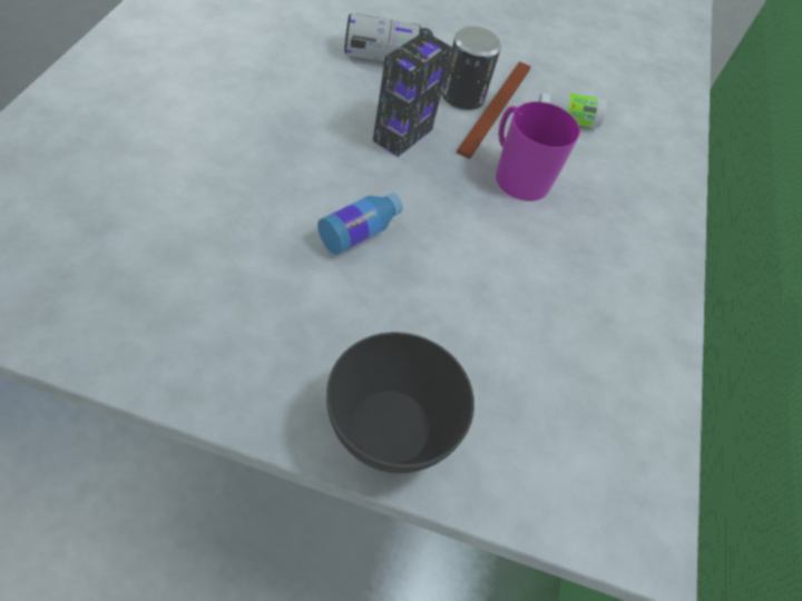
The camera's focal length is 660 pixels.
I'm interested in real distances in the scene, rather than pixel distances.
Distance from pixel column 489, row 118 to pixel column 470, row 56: 10.8 cm
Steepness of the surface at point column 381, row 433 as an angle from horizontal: 0°
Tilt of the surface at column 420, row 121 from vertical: 0°
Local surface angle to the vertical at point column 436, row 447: 31°
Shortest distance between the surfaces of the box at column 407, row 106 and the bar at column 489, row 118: 5.2 cm
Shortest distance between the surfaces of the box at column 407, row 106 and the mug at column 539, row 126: 9.5 cm
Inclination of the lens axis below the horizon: 54°
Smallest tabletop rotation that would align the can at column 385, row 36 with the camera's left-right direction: 3°
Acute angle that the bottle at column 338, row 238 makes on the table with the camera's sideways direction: 40°
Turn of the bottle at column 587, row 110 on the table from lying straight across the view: 5°
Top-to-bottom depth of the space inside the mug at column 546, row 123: 10.7 cm
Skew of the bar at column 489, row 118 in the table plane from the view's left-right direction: 63°
